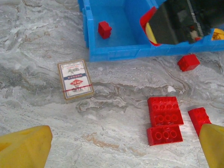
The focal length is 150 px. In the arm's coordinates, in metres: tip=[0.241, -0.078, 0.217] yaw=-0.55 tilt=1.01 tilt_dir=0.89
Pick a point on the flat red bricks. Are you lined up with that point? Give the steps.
Flat red bricks: pixel (165, 110)
Going straight down, the gripper lands at: (101, 155)
Error right in the image ≈ 0.126 m
Error up in the image ≈ 0.085 m
Image right, in the arm's axes = (cos(yaw), sin(yaw)) = (cos(-0.55), sin(-0.55)) = (0.853, -0.523)
Image up, in the arm's axes = (-sin(yaw), cos(yaw)) = (0.523, 0.853)
Move = error right × image right + error up × image up = 0.126 × (0.853, -0.523) + 0.085 × (0.523, 0.853) = (0.152, 0.007) m
New position = tip + move = (0.241, -0.078) + (0.152, 0.007) = (0.393, -0.071) m
Distance to move = √(0.152² + 0.007²) = 0.152 m
Lined up (within 0.02 m)? 0.152 ≥ 0.02, so no
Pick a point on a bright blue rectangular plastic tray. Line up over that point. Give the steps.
Bright blue rectangular plastic tray: pixel (124, 52)
Going straight down, the gripper lands at: (101, 155)
Error right in the image ≈ 0.032 m
Error up in the image ≈ 0.202 m
Image right, in the arm's axes = (cos(yaw), sin(yaw)) = (cos(-0.55), sin(-0.55)) = (0.853, -0.523)
Image up, in the arm's axes = (-sin(yaw), cos(yaw)) = (0.523, 0.853)
Move = error right × image right + error up × image up = 0.032 × (0.853, -0.523) + 0.202 × (0.523, 0.853) = (0.133, 0.156) m
New position = tip + move = (0.241, -0.078) + (0.133, 0.156) = (0.374, 0.078) m
Distance to move = √(0.133² + 0.156²) = 0.205 m
Already lined up (within 0.02 m)? 0.205 ≥ 0.02, so no
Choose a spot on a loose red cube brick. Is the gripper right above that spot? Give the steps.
Loose red cube brick: pixel (189, 62)
Going straight down, the gripper lands at: (101, 155)
Error right in the image ≈ 0.205 m
Error up in the image ≈ 0.214 m
Image right, in the arm's axes = (cos(yaw), sin(yaw)) = (cos(-0.55), sin(-0.55)) = (0.853, -0.523)
Image up, in the arm's axes = (-sin(yaw), cos(yaw)) = (0.523, 0.853)
Move = error right × image right + error up × image up = 0.205 × (0.853, -0.523) + 0.214 × (0.523, 0.853) = (0.287, 0.075) m
New position = tip + move = (0.241, -0.078) + (0.287, 0.075) = (0.528, -0.003) m
Distance to move = √(0.287² + 0.075²) = 0.297 m
Lined up (within 0.02 m)? 0.297 ≥ 0.02, so no
